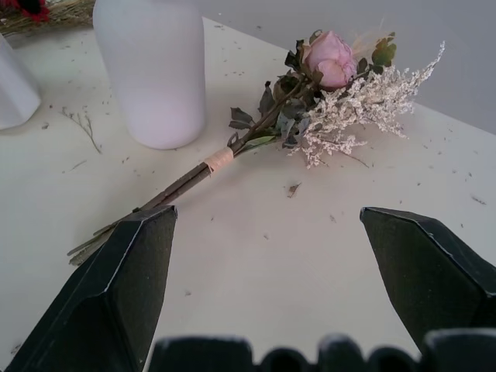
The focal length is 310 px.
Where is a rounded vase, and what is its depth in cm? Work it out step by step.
Pixel: (150, 69)
Edges: (108, 74), (204, 74)
Size in pixels = 204 - 108 = 96 px
True size ≈ 7.1 cm
Depth = focal length × true size / size in pixels = 310 × 7.1 / 96 = 22.9 cm
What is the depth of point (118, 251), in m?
0.067
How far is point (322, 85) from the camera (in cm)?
24.0
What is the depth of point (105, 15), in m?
0.193
